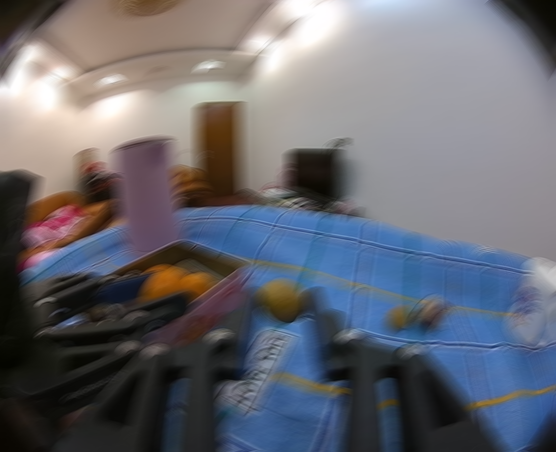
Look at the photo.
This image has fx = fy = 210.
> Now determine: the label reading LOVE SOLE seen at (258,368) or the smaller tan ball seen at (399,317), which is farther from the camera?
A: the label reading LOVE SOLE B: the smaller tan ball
B
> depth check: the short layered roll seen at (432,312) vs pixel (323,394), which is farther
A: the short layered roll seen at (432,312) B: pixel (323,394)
A
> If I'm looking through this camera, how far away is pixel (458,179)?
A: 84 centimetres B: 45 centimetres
A
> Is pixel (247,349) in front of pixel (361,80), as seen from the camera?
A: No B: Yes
B
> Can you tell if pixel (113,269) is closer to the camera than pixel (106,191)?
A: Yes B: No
A
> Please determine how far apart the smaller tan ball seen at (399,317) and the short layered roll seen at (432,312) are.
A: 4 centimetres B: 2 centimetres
A
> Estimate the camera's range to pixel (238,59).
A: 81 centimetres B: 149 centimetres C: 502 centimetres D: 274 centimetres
D
